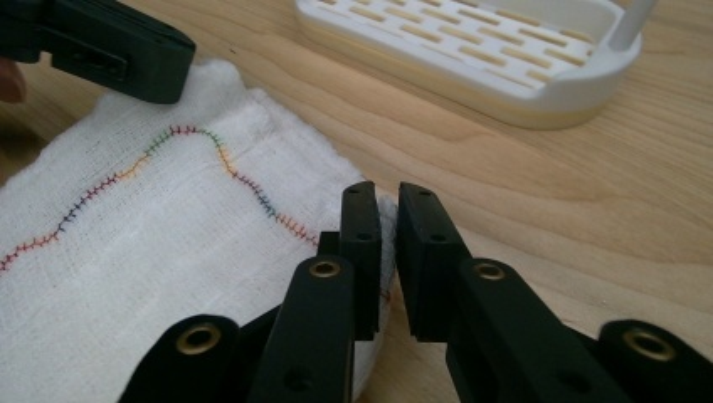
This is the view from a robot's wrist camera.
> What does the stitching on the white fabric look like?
It is a wavy line of small stitches that changes between colours such as red, orange, green and blue.
> How far apart are the spot at 138,229 and the cloth near 153,227 in real space, point to point? Answer in a sentence.
A straight line from the spot at 138,229 to the cloth near 153,227 would be 5 mm long.
> Could you estimate how far the spot at 286,173 is from the camera? Answer in a sentence.
The estimated depth of the spot at 286,173 from the camera is 132 mm.
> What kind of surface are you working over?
You are working over a light brown surface with a visible wood grain.
> How far is the cloth near 153,227 from me, looking through this camera? Answer in a sentence.
From the viewpoint of this photo, the cloth near 153,227 is 116 mm away.
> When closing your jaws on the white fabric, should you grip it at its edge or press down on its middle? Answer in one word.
Edge
> I need to know if the spot at 241,293 is closer than 80 mm to the camera. True or false?
False
